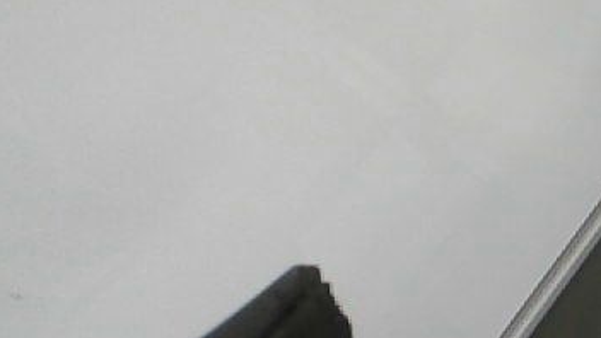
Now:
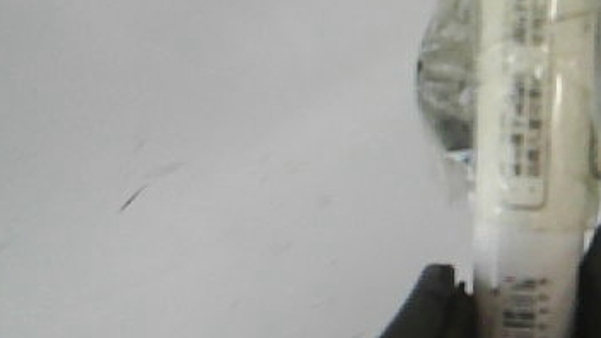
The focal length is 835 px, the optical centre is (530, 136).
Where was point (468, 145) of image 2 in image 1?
moved
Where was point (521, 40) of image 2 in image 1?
out of view
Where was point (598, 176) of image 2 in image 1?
moved
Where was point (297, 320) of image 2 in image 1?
out of view
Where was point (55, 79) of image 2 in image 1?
out of view
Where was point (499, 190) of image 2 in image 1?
moved
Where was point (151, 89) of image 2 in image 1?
out of view
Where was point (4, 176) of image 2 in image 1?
out of view
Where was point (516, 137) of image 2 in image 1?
out of view
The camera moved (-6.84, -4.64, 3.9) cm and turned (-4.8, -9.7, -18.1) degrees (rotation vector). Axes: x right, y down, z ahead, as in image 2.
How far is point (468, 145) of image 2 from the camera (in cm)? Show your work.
Match in image 1: it moved, so can't triangulate
Depth ≈ 11.8 cm
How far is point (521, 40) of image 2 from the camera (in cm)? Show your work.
Match in image 1: out of view, so can't triangulate
Depth ≈ 10.1 cm
